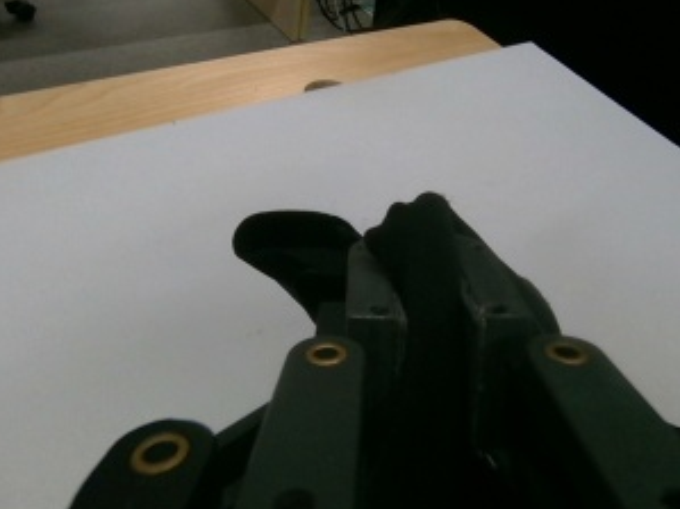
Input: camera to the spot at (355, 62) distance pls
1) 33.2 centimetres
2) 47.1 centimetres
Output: 2
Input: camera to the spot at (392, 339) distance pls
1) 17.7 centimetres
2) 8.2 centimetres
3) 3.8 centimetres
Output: 2
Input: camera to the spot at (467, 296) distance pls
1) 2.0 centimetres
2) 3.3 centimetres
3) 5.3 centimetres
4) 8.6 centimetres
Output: 4
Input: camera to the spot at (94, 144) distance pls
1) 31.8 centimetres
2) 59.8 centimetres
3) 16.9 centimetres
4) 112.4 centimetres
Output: 1
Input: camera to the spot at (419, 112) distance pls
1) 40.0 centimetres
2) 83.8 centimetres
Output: 1
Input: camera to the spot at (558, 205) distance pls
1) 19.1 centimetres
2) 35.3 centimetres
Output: 2
